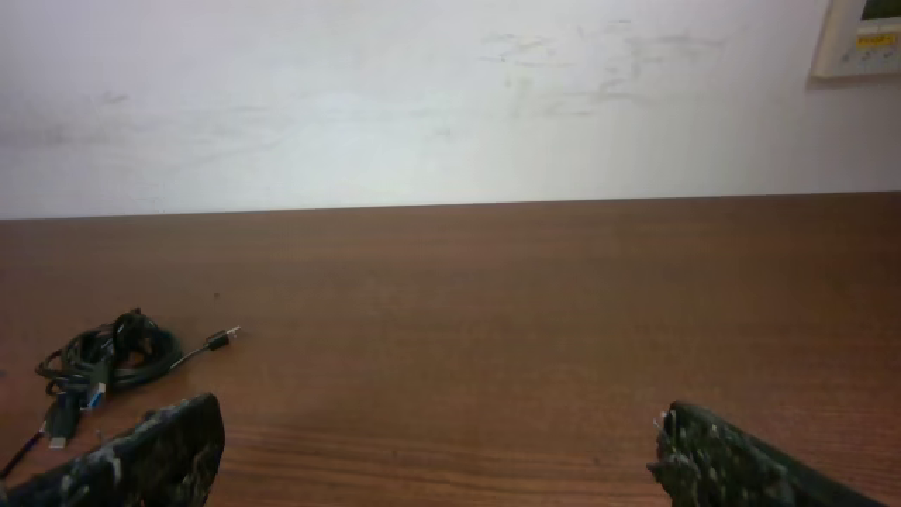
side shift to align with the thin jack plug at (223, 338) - 7.8 in to the left
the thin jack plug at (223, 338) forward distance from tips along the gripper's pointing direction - 10.2 in
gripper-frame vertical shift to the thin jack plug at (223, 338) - 6.5 in down
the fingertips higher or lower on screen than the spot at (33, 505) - higher
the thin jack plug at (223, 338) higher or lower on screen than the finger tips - higher
